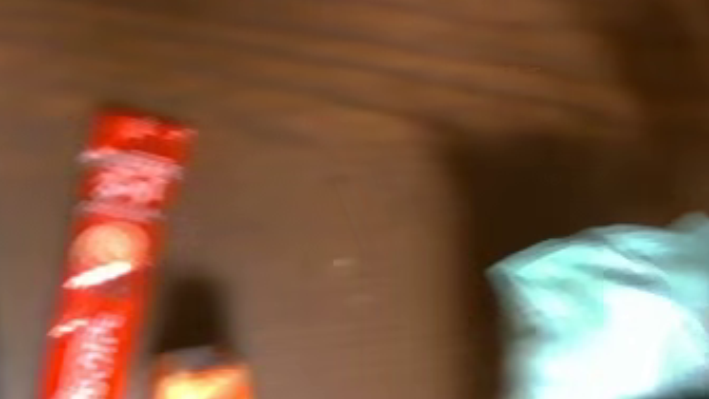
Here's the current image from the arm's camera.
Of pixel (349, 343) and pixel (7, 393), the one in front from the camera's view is pixel (7, 393).
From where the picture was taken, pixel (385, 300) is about thirty centimetres away.
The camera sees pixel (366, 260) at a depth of thirty centimetres.
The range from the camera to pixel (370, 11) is thirty centimetres.
